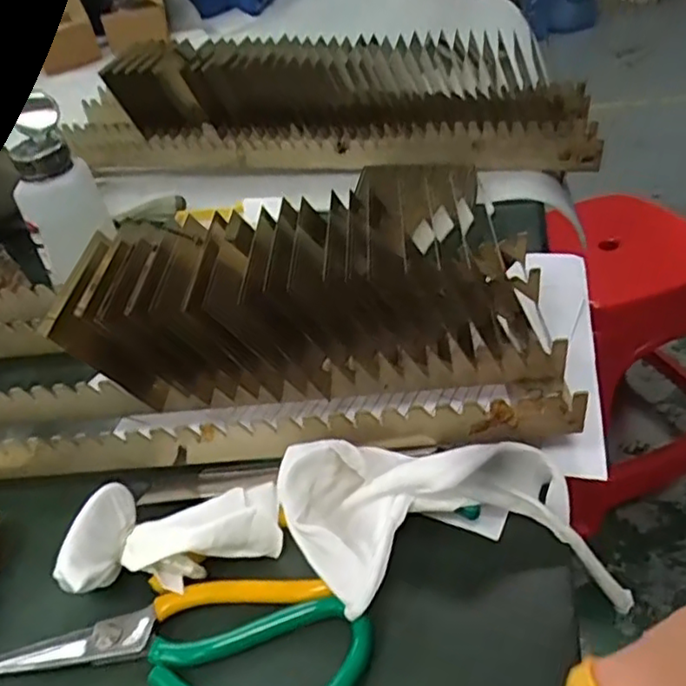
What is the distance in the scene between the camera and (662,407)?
125.7 centimetres

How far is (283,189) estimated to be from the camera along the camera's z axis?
2.064 feet

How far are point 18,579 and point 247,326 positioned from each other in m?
0.185

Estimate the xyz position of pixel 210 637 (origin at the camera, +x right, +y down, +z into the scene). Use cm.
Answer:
(-6.1, 13.7, 30.5)

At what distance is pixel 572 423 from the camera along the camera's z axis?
339mm

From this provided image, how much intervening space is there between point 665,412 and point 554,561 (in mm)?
1069

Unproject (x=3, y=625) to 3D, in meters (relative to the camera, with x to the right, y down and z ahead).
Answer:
(-0.171, 0.142, 0.330)

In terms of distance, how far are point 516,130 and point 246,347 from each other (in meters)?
0.381

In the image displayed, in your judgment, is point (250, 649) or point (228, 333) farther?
point (228, 333)

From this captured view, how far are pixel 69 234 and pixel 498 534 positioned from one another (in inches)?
15.16

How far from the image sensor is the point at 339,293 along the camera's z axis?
0.330 m

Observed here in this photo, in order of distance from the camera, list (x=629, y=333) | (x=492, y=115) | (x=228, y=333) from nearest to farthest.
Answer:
(x=228, y=333)
(x=492, y=115)
(x=629, y=333)

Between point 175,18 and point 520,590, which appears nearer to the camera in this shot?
point 520,590

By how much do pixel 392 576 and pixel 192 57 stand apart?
58.8 centimetres

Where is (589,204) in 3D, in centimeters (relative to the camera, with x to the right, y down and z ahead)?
(37.8, -21.3, 101.0)

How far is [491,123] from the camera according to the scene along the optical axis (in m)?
0.603

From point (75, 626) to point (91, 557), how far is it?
0.044 m

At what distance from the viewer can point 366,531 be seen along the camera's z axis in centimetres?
32.0

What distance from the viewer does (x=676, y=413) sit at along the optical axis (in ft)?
4.125

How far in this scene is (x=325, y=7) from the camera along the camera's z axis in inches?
44.07

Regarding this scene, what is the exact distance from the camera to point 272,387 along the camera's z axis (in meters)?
0.357

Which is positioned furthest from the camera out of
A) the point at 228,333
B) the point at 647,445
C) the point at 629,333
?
the point at 647,445

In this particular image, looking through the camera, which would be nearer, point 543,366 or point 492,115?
point 543,366
